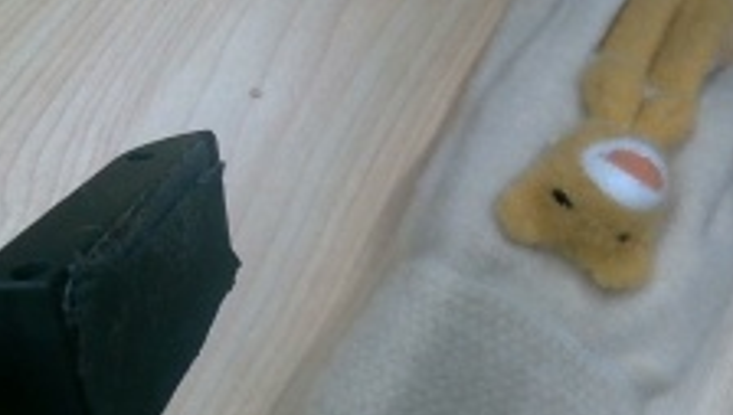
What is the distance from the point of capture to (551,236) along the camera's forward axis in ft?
0.571

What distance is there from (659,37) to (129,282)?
0.212 m

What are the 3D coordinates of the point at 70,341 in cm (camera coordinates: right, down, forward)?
(-2.7, 1.2, 7.0)

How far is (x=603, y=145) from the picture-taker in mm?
168

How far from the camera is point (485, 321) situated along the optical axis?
0.614 feet

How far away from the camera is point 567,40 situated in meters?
0.229

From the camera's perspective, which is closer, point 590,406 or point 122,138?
point 590,406

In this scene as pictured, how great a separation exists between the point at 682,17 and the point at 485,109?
9.0 centimetres

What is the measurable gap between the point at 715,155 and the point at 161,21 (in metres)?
0.190

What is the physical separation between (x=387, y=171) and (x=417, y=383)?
0.072m

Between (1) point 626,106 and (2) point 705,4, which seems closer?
(1) point 626,106

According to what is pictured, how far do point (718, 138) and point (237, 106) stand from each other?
0.524ft

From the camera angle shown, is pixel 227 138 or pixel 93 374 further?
pixel 227 138

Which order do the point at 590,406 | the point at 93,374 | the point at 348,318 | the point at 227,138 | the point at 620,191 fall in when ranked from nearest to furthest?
the point at 93,374 → the point at 620,191 → the point at 590,406 → the point at 348,318 → the point at 227,138

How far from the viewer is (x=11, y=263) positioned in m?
0.072

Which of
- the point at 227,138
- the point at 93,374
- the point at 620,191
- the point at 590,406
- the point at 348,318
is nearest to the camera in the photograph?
the point at 93,374

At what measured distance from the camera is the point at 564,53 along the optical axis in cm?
22.5

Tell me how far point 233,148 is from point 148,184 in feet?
0.471

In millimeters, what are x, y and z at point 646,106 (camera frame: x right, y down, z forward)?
(92, -33, 221)

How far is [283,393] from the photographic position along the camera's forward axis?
0.657ft

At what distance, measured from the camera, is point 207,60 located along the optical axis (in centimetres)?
24.1

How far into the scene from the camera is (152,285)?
0.271 feet

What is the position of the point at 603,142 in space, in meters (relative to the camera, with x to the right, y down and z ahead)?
(0.059, -0.016, 0.169)
